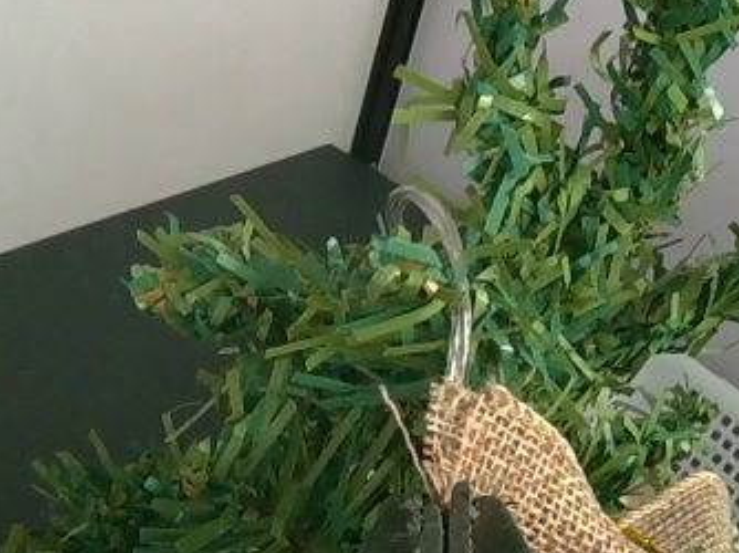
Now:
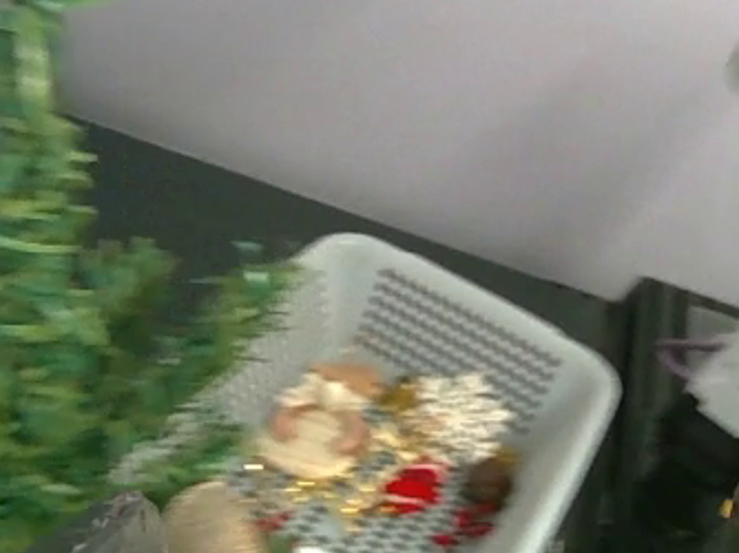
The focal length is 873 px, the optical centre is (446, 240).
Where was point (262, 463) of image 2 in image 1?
out of view
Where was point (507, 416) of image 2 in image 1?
out of view
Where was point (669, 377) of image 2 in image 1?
out of view
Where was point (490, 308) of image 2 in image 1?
out of view
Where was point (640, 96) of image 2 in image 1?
out of view
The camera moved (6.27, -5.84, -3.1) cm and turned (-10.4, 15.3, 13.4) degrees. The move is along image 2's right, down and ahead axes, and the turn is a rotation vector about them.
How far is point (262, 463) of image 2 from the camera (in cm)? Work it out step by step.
In image 1: out of view, so can't triangulate
Depth ≈ 64.2 cm
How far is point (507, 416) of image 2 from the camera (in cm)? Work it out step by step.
In image 1: out of view, so can't triangulate
Depth ≈ 70.2 cm
